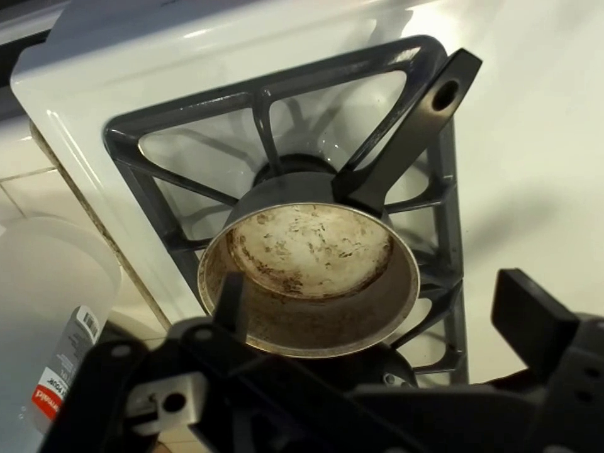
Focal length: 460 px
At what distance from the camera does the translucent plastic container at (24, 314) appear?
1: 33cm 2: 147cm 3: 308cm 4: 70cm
1
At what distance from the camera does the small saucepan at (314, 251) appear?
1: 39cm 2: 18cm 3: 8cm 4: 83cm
1
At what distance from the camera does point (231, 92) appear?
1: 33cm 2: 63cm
1
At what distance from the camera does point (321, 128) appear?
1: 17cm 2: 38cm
2
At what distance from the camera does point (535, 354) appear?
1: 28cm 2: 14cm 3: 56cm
2
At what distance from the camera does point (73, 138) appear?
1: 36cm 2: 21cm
1
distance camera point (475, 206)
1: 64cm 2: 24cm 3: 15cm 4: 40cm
4
